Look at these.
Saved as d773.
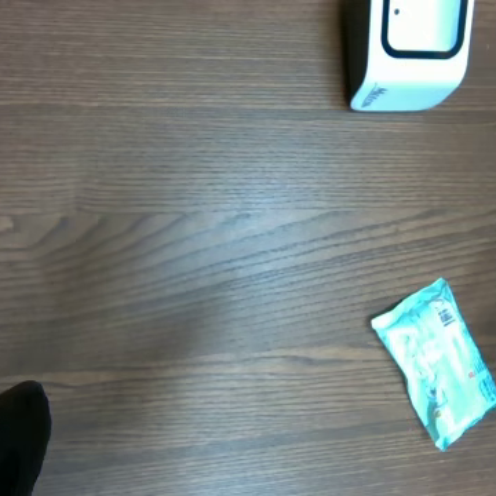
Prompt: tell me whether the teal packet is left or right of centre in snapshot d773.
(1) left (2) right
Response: 2

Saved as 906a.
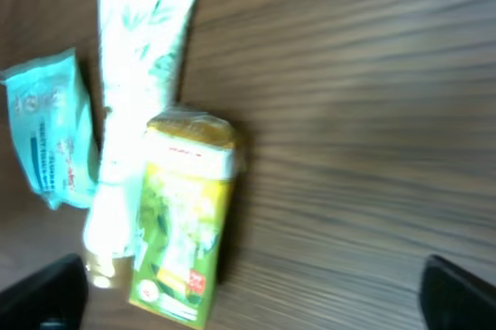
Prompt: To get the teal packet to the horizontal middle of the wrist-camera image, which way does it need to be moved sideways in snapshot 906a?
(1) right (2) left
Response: 1

